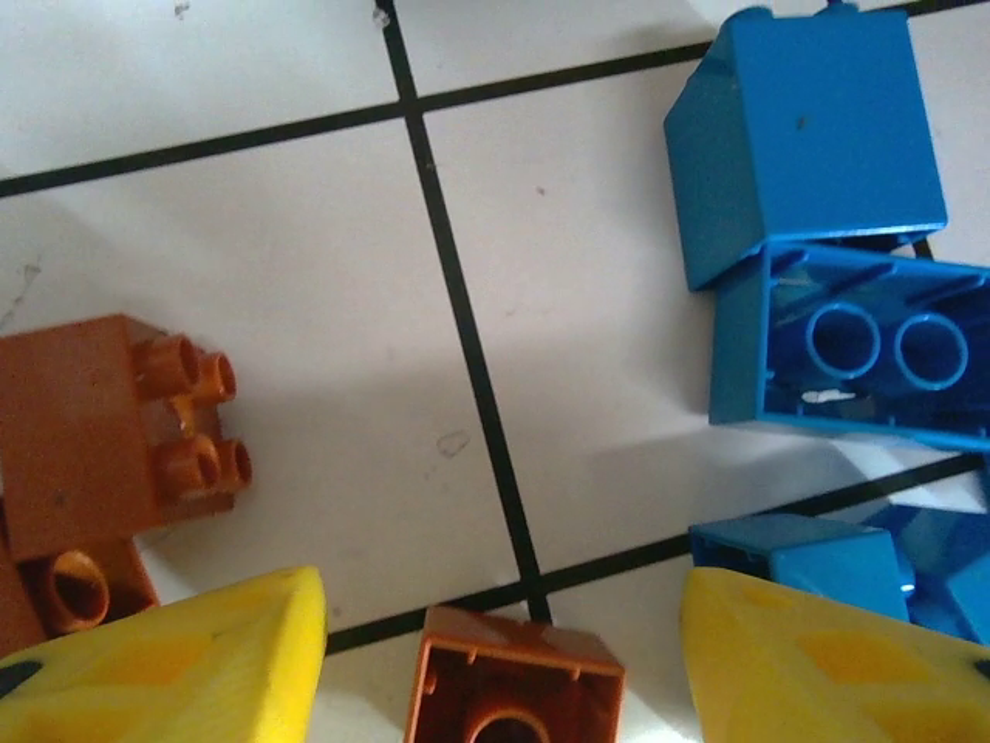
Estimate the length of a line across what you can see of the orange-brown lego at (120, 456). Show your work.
Real span ~ 3.1 cm
Opposite edges: (93, 319), (135, 533)
Span in the image = sqrt((135 - 93)**2 + (533 - 319)**2) = 218 px
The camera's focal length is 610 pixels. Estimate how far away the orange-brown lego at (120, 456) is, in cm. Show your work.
Distance = focal length * real span / span in the image = 610 * 3.1 / 218 = 8.7 cm
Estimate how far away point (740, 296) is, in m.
0.112
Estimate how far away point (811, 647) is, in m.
0.069
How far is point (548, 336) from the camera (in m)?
0.123
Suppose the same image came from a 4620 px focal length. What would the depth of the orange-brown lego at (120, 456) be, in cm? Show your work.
Distance = focal length * real span / span in the image = 4620 * 3.1 / 218 = 65.7 cm
